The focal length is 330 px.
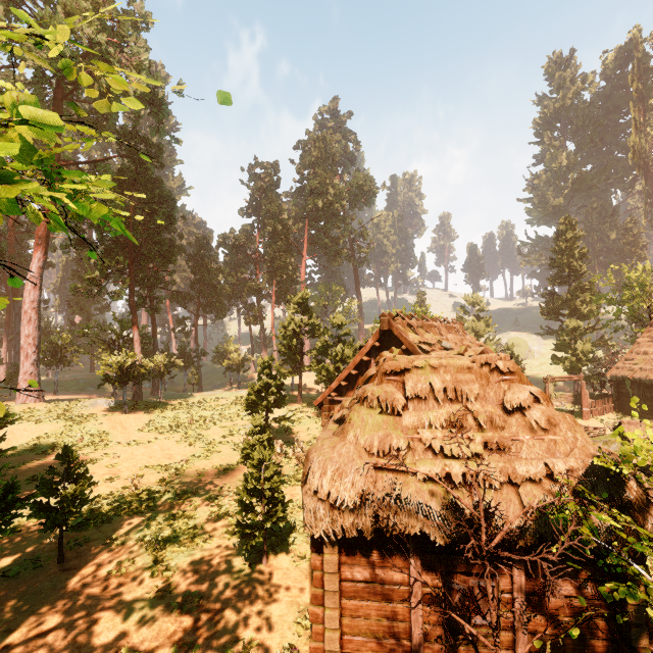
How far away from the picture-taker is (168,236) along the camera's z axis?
67.7 m

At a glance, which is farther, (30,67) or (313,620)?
(30,67)

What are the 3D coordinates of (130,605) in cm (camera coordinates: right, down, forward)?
(-545, 774, 905)

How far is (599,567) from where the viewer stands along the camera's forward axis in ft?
20.9

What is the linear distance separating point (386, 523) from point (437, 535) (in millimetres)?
935

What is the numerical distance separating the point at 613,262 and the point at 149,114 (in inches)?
3248

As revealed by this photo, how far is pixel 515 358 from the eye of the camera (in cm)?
3888

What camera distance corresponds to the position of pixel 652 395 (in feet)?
85.6

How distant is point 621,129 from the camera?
2685 inches

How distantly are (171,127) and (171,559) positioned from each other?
286ft

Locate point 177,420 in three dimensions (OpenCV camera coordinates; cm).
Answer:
(-1305, 824, 2852)

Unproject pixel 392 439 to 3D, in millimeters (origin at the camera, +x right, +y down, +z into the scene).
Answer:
(1430, 2450, 7094)

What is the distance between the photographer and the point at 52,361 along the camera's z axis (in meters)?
38.2

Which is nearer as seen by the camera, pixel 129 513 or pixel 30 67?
pixel 129 513

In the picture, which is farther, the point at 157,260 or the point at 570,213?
the point at 570,213

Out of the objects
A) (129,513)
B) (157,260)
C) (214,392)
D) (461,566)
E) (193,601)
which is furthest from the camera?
(214,392)

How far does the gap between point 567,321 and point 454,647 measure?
38.0m

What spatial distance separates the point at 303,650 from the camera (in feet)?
24.6

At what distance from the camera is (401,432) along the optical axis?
7.38 m

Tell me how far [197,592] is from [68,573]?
4.36 meters

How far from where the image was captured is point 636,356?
92.7 feet

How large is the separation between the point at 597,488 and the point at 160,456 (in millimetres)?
21570

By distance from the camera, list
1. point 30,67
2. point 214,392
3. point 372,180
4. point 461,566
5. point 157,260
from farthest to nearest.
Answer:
1. point 372,180
2. point 214,392
3. point 157,260
4. point 30,67
5. point 461,566
